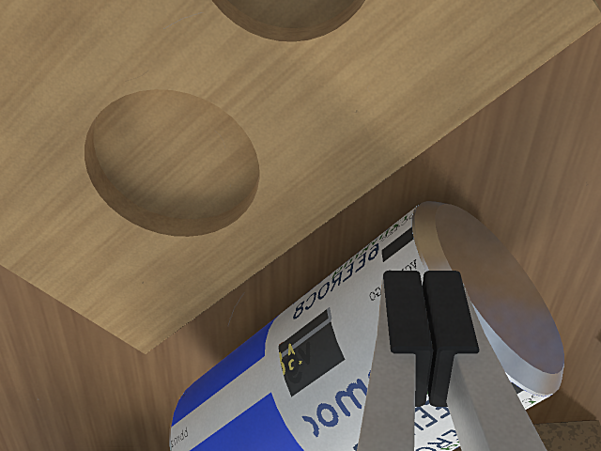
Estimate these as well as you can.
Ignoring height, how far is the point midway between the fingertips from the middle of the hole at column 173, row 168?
roughly 6.4 centimetres
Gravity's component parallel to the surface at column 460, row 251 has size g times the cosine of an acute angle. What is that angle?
roughly 0°
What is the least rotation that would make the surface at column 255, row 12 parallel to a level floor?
roughly 1°
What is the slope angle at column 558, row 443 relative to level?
roughly 90°
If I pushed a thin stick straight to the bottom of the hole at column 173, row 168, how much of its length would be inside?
roughly 0.9 centimetres
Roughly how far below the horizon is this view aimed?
roughly 53°
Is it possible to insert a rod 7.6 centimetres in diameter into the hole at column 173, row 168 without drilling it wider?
no
